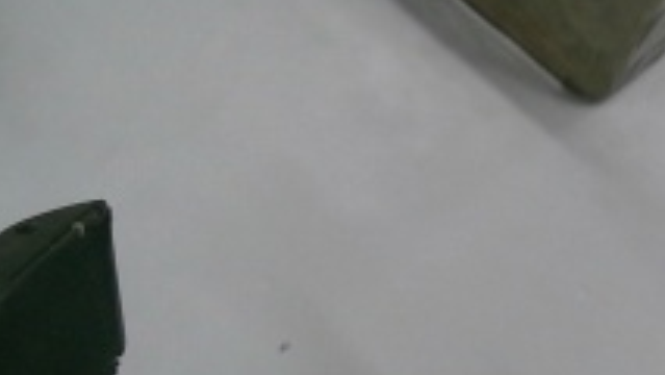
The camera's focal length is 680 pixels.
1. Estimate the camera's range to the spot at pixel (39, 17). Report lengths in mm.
251
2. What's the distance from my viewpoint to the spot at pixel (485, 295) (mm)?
198
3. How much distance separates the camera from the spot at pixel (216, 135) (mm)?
226
